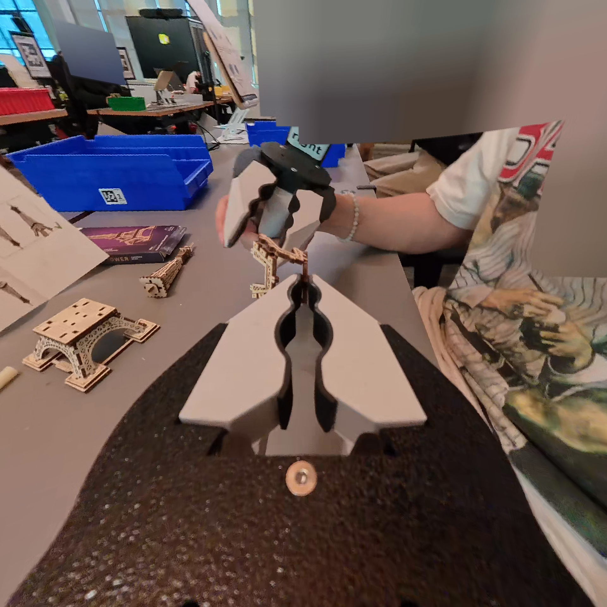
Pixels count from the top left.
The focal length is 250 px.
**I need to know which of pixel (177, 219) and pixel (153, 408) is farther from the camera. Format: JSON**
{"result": "pixel (177, 219)"}

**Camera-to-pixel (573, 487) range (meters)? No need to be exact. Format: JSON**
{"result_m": 0.19}

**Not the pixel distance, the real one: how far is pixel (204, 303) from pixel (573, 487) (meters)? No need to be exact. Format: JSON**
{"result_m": 0.37}

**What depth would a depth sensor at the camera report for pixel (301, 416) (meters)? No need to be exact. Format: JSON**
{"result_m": 0.20}

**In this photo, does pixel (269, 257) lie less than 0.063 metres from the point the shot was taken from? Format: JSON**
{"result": false}

